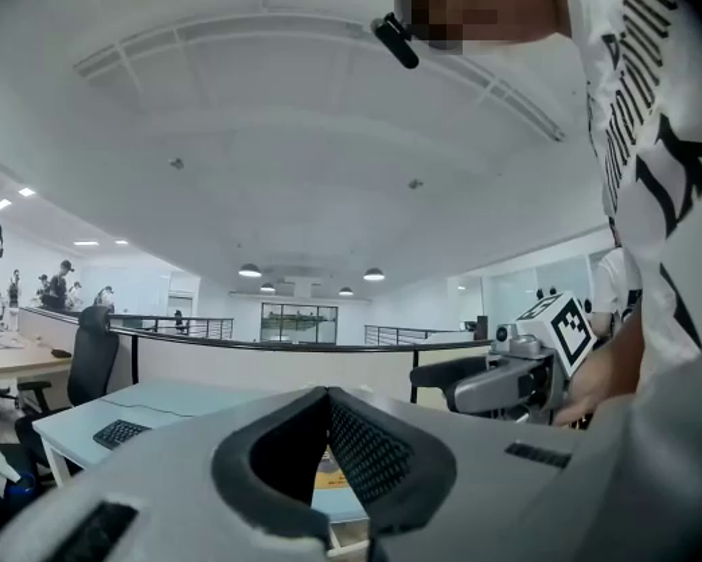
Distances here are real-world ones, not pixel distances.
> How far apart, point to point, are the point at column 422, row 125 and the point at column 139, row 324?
About 5.7 m, straight-line.
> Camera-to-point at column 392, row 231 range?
I'd say 5.0 m.
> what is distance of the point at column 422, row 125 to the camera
2.3 m or so.
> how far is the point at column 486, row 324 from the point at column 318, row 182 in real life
Just about 3.9 m.
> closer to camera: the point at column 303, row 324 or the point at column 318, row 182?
The point at column 318, row 182, it seems.
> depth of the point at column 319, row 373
About 1.1 m from the camera.
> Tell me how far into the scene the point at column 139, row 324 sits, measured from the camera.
Approximately 2.5 m.
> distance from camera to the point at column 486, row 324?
The depth is 3.4 m.
